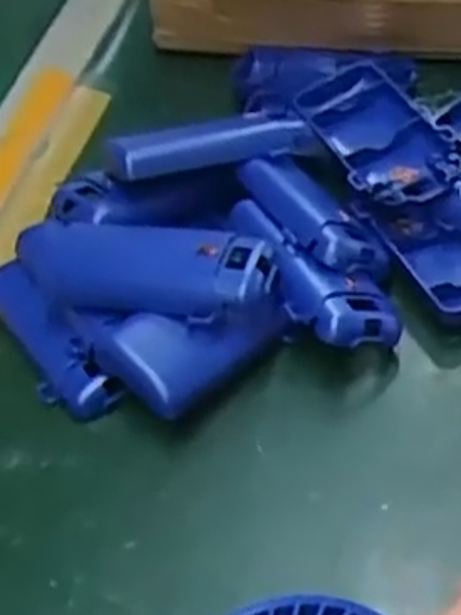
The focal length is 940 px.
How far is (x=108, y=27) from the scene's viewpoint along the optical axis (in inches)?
23.16

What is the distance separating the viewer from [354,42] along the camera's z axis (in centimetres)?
52.6

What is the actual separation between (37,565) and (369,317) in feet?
0.52

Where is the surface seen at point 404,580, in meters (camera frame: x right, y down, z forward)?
(0.061, 0.096, 0.319)

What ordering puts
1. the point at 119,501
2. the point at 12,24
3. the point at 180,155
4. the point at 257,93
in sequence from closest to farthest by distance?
the point at 119,501, the point at 180,155, the point at 257,93, the point at 12,24

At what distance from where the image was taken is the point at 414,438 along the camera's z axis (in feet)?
1.15

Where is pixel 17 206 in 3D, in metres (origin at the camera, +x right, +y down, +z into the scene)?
(-0.104, -0.048, 0.479)

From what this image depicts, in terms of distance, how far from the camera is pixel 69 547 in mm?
348

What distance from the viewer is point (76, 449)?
380 millimetres

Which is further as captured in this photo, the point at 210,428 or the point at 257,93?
the point at 257,93

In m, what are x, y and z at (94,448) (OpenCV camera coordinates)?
(-0.054, 0.057, 0.379)

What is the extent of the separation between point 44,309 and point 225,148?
0.11 metres

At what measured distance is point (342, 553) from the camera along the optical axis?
327mm

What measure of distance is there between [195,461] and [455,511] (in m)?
0.10

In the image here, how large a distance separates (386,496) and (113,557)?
0.10 meters

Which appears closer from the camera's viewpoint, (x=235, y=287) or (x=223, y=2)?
(x=235, y=287)

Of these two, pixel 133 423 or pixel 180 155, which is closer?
pixel 133 423

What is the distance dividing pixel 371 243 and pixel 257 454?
107mm

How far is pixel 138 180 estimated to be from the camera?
0.42 m

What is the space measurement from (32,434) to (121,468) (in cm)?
4.3

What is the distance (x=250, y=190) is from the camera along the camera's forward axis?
423mm

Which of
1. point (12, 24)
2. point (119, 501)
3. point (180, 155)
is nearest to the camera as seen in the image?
point (119, 501)

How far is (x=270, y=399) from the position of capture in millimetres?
370
